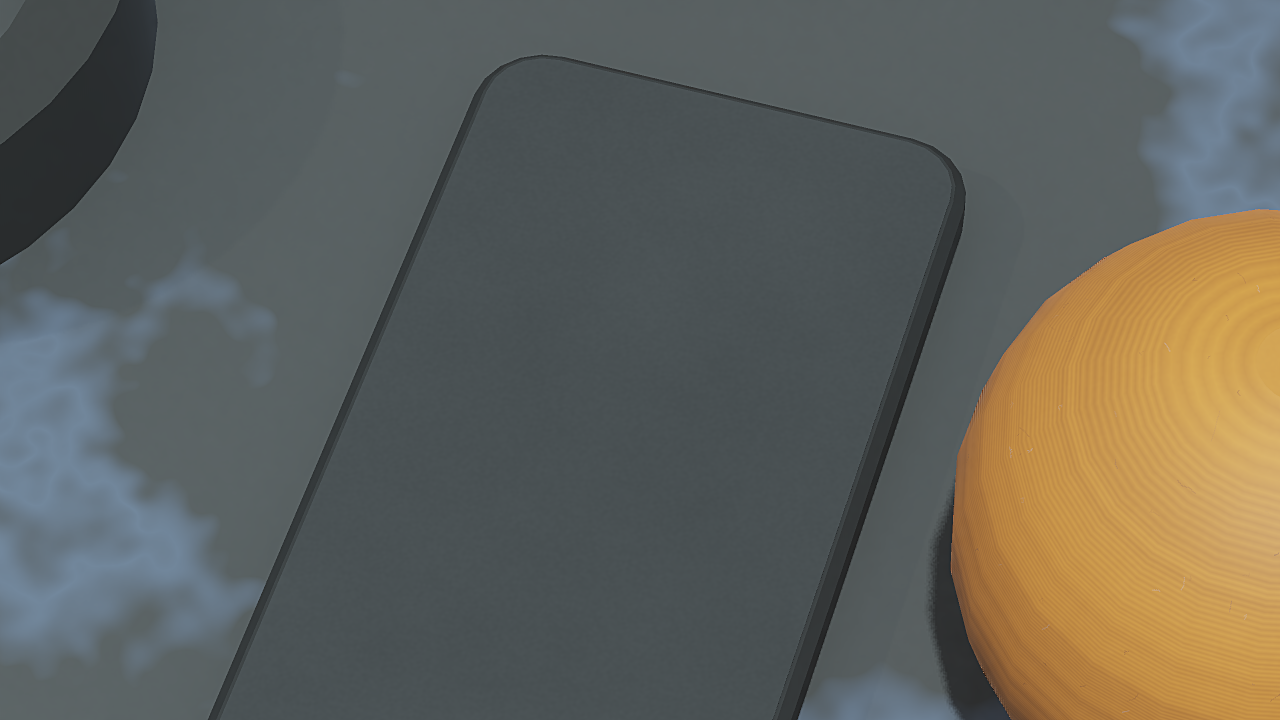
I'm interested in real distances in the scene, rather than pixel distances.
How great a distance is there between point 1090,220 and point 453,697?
0.387ft

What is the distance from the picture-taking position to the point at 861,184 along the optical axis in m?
0.585

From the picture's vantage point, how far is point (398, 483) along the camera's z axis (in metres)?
0.559

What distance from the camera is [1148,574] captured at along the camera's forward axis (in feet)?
1.590

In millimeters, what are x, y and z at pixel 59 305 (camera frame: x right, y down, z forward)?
(-80, -8, 587)

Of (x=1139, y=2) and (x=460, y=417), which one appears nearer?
(x=460, y=417)

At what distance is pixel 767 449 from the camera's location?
22.07 inches

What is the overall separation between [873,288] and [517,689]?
0.078 metres

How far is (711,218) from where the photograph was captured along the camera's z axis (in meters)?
0.582

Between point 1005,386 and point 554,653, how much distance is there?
7.3 cm

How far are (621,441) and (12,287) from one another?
0.091 m

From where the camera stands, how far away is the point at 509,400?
1.856ft

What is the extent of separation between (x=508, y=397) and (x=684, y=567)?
3.6 cm

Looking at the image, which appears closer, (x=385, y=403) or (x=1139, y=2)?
(x=385, y=403)

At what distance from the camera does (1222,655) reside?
19.00 inches

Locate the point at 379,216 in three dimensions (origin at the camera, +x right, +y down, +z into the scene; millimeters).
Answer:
(-37, -20, 594)

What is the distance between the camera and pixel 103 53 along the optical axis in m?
0.585

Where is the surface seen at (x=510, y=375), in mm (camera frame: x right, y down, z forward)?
(-17, 2, 568)

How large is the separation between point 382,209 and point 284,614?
0.072 m

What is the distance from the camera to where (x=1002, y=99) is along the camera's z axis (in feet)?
1.979
